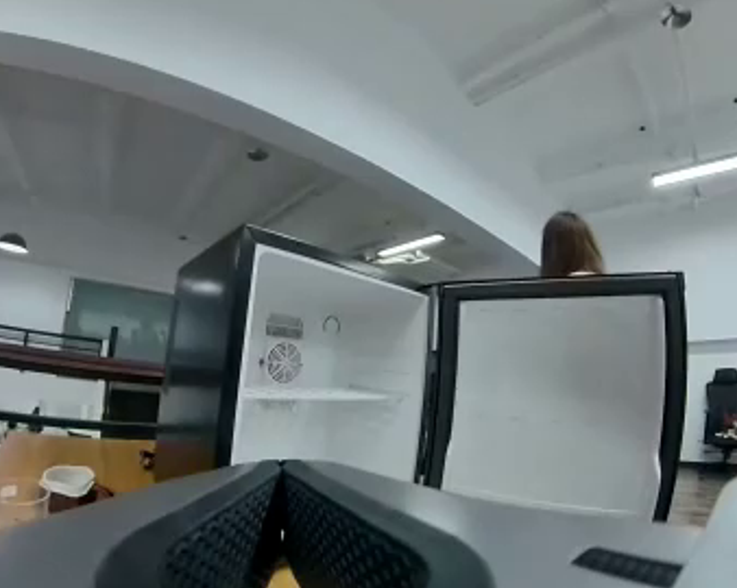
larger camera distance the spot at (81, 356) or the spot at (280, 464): The spot at (81, 356).
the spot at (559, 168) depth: 3.71 metres.
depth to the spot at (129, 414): 3.14 metres.
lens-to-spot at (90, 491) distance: 0.35 metres.
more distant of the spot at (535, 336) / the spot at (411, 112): The spot at (411, 112).
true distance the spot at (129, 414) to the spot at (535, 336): 4.29 metres.
